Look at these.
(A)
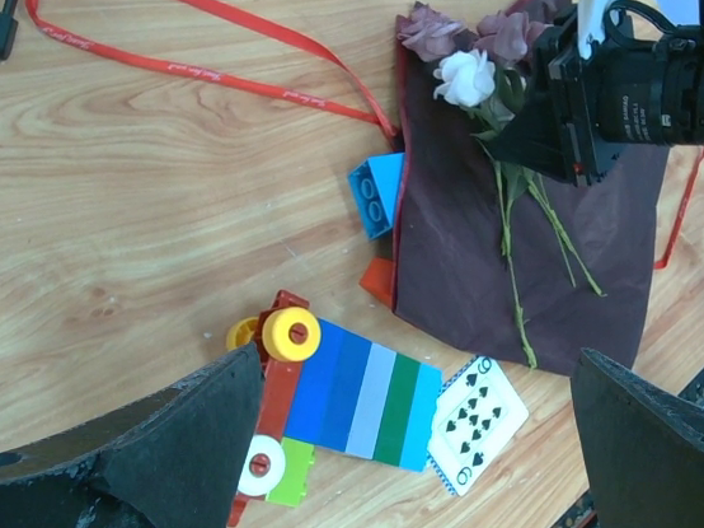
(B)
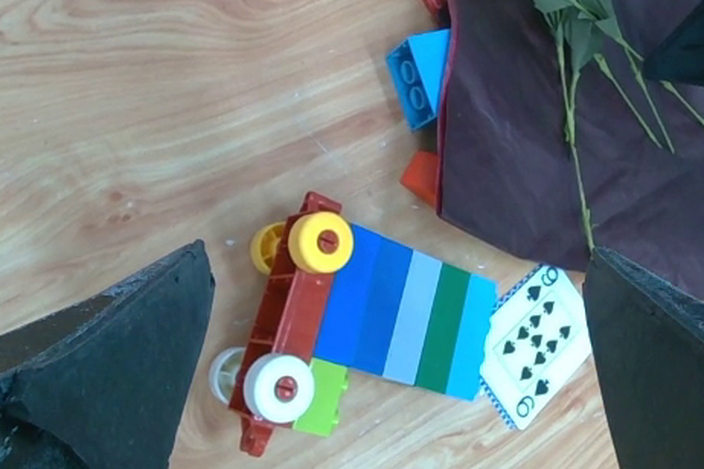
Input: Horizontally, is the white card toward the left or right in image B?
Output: right
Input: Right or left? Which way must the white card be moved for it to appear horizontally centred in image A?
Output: left
